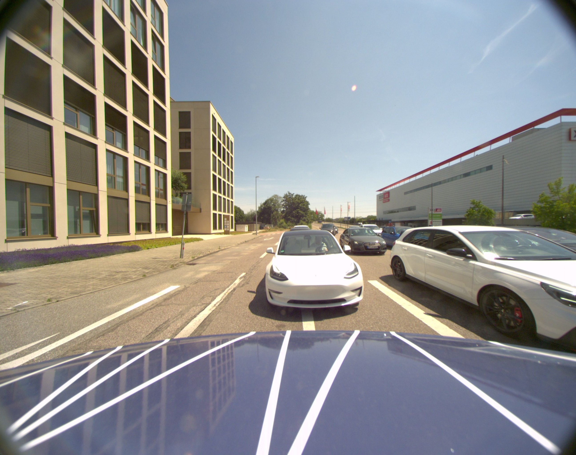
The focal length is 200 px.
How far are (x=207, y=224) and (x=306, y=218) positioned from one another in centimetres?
4691

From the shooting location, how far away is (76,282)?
656cm

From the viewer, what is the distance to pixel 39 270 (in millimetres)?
7875

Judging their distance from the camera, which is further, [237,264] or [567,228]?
[567,228]

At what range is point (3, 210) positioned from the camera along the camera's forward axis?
9766mm

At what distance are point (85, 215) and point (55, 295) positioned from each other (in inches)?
486

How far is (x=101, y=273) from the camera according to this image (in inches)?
310

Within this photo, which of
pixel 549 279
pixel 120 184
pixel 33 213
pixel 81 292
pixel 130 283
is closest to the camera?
pixel 549 279

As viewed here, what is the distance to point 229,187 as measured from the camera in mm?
45684

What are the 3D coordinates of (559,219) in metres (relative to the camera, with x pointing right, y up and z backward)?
(34.40, 1.29, -25.72)

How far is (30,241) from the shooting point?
1077cm

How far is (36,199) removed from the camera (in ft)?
37.7

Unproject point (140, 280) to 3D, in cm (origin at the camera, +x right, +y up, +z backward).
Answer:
(-536, -180, -728)

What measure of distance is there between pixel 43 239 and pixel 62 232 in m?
0.86

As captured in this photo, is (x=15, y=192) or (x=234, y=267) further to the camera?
(x=15, y=192)

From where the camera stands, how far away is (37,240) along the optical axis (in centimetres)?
1105

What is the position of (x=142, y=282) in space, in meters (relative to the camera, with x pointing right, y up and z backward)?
(-5.02, -1.82, -6.93)

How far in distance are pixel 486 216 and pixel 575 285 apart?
46502 mm

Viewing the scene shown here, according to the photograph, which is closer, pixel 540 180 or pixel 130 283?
pixel 130 283

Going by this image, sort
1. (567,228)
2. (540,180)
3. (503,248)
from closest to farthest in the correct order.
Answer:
(503,248) → (567,228) → (540,180)

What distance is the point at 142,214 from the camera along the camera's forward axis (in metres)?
19.0

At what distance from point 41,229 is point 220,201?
1116 inches

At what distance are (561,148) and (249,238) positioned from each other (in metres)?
79.8
